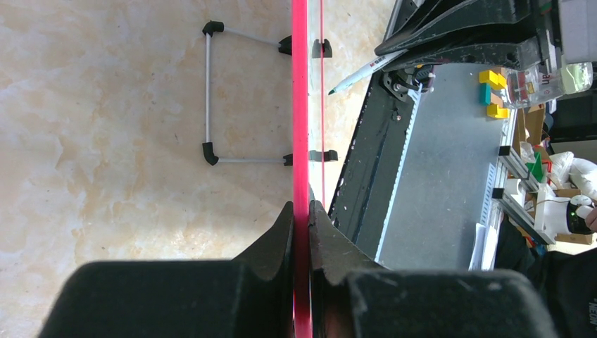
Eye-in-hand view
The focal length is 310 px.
Prompt: How big is the sideways gap from the hand to the marker, and which way? Report lengths in cm. No need to be exact.
Response: Right by 6 cm

Prompt: How far does the TCP still need to travel forward to reach the level of the marker? Report lengths in cm. No need to be exact.
Response: Approx. 17 cm

